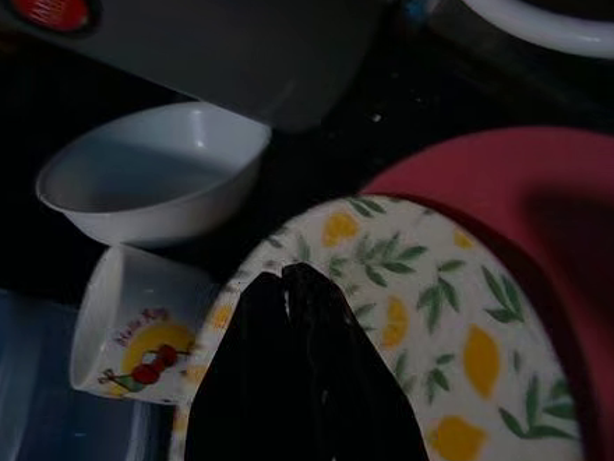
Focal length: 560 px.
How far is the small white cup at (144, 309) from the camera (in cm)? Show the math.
Real span: about 8.3 cm
Edges: (115, 398), (163, 257)
Apparent span = sqrt((163 - 115)^2 + (398 - 257)^2) = 149 px
Depth = focal length * real span / apparent span = 560 * 8.3 / 149 = 31.2 cm
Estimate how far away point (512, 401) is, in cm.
14.8
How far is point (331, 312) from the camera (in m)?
0.086
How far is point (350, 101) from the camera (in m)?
0.308
